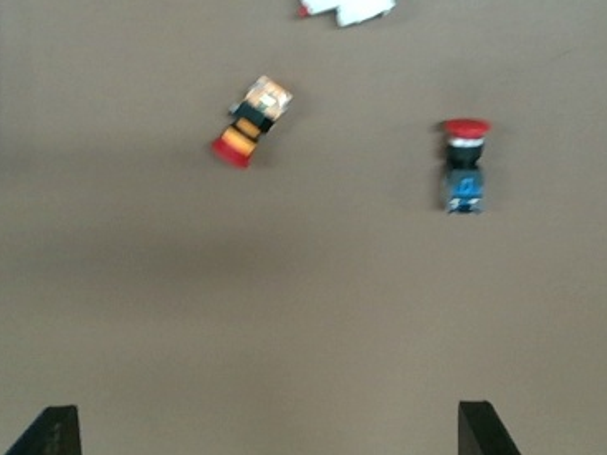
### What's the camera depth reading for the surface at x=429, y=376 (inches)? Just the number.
24.9

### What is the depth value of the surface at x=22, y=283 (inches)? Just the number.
24.6

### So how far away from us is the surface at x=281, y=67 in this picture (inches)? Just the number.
21.8

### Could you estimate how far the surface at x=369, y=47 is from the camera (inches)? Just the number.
21.5

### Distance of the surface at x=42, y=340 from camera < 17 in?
no

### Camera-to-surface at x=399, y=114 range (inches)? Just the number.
22.1

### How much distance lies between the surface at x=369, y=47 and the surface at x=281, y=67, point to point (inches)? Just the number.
3.1

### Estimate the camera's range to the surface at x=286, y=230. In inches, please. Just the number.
23.5

